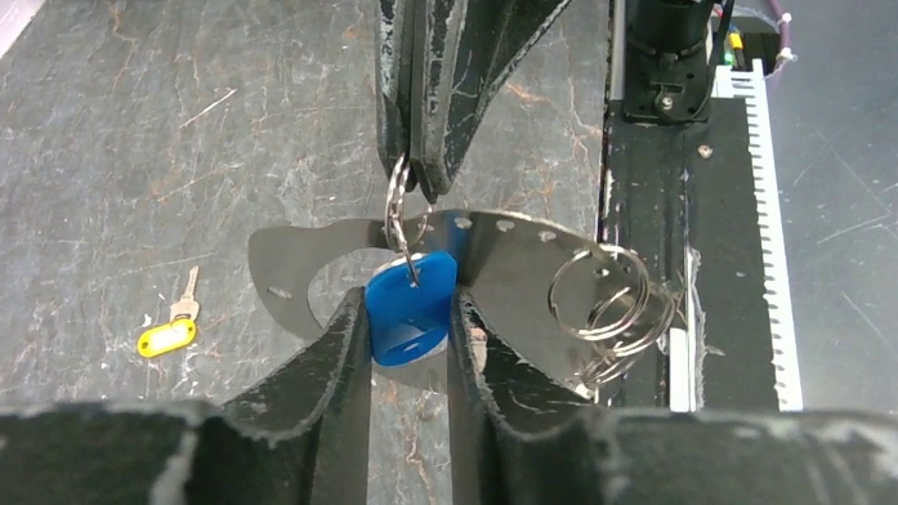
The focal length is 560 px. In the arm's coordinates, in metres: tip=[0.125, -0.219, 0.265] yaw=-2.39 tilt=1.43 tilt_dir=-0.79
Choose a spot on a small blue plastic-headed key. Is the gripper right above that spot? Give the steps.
Small blue plastic-headed key: pixel (406, 307)
Going straight down, the gripper lands at: (479, 454)
Offset right in the image ≈ 0.002 m
Offset up in the image ≈ -0.008 m (measured parallel to the ground, though from here the point appears above the landing spot)
Image right, in the arm's axes = (cos(yaw), sin(yaw)) = (cos(-2.39), sin(-2.39)) = (-0.731, -0.683)
Image up, in the arm's axes = (-sin(yaw), cos(yaw)) = (0.683, -0.731)
Move = offset right * image right + offset up * image up = 0.002 * (-0.731, -0.683) + (-0.008) * (0.683, -0.731) = (-0.007, 0.004) m
Target = tip + move = (0.125, -0.219) + (-0.007, 0.004) = (0.118, -0.215) m
Distance to move = sqrt((-0.007)^2 + 0.004^2) = 0.008 m
Lined up (within 0.02 m)? 0.008 < 0.02, so yes
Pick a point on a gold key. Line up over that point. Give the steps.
Gold key: pixel (186, 307)
Going straight down, the gripper lands at: (479, 454)
Offset right in the image ≈ -0.233 m
Offset up in the image ≈ 0.120 m
Image right, in the arm's axes = (cos(yaw), sin(yaw)) = (cos(-2.39), sin(-2.39)) = (-0.731, -0.683)
Image up, in the arm's axes = (-sin(yaw), cos(yaw)) = (0.683, -0.731)
Move = offset right * image right + offset up * image up = -0.233 * (-0.731, -0.683) + 0.120 * (0.683, -0.731) = (0.252, 0.071) m
Target = tip + move = (0.125, -0.219) + (0.252, 0.071) = (0.377, -0.148) m
Distance to move = sqrt(0.252^2 + 0.071^2) = 0.262 m
Already lined up (within 0.02 m)? 0.262 >= 0.02, so no
